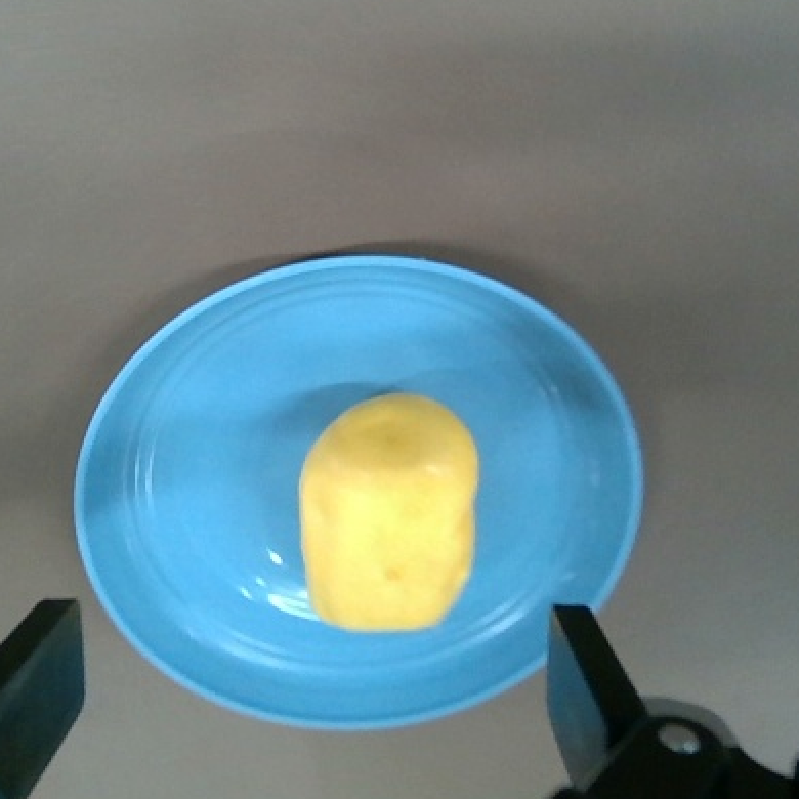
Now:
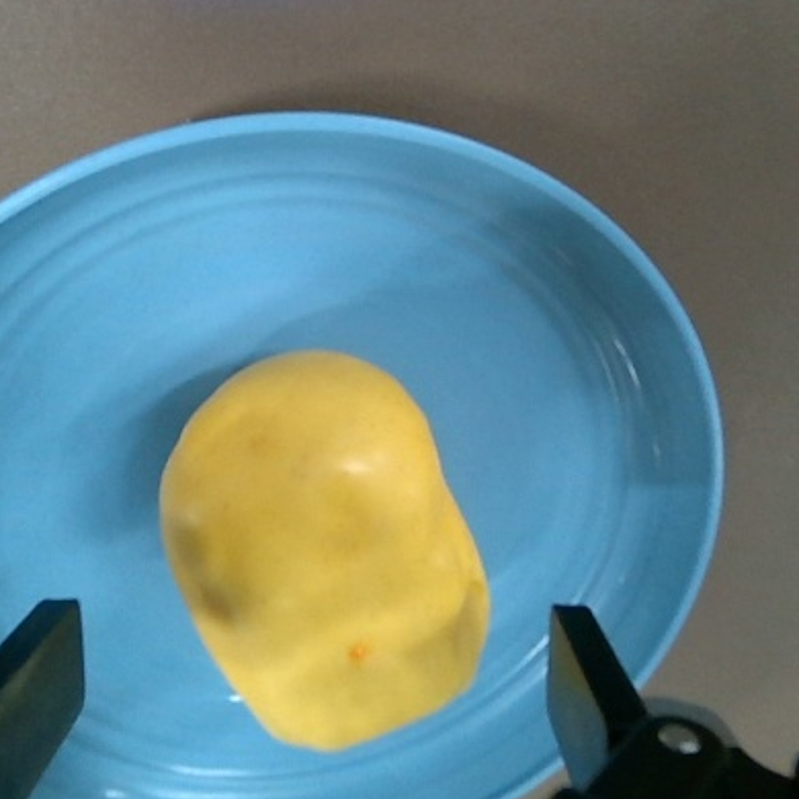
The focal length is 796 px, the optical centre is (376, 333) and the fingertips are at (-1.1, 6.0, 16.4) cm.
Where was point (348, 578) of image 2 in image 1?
[408, 531]
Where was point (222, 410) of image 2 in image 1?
[369, 413]
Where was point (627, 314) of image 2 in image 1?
[595, 409]
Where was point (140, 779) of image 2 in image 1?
[214, 631]
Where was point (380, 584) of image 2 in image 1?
[423, 539]
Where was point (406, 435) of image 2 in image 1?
[464, 460]
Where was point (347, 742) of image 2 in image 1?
[365, 629]
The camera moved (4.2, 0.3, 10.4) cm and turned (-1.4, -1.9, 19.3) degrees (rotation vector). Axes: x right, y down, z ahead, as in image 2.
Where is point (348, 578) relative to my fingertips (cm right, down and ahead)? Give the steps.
In image 1: (408, 531)
Lens distortion: small
With the camera's turn undone = (408, 531) rotated by (1.4, 1.9, -19.3) degrees = (494, 485)
Disparity in x = 494 − 348 = 146 px
Pixels from centre = 494 − 376 = 118 px
Depth = (focal length × move right − pixels from centre × move ahead) / disparity = (796 × 4.2 − 118 × 10.4) / 146 = (3343.2 − 1227.2) / 146 = 2116 / 146 = 14.5 cm
Right of the camera = (x − centre x) × depth / focal length = (348 − 376) × 14.5 / 796 = -0.5 cm
Down from the camera = (y − centre y) × depth / focal length = (578 − 333) × 14.5 / 796 = 4.5 cm
Offset = (right, down, depth) − fingertips = (-0.5, 4.5, 14.5) − (-1.1, 6.0, 16.4) = (0.6, -1.5, -1.9) cm
Between the fingers? maybe
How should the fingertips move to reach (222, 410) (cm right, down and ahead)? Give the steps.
In image 1: (369, 413)
Lens distortion: small
With the camera's turn undone = (369, 413) rotated by (1.4, 1.9, -19.3) degrees = (418, 387)
Disparity in x = 418 − 222 = 196 px
Pixels from centre = 418 − 376 = 42 px
Depth = (focal length × move right − pixels from centre × move ahead) / disparity = (796 × 4.2 − 42 × 10.4) / 196 = (3343.2 − 436.8) / 196 = 2906.4 / 196 = 14.8 cm
Right of the camera = (x − centre x) × depth / focal length = (222 − 376) × 14.8 / 796 = -2.9 cm
Down from the camera = (y − centre y) × depth / focal length = (410 − 333) × 14.8 / 796 = 1.4 cm
Offset = (right, down, depth) − fingertips = (-2.9, 1.4, 14.8) − (-1.1, 6.0, 16.4) = (-1.8, -4.6, -1.6) cm
Between the fingers? no
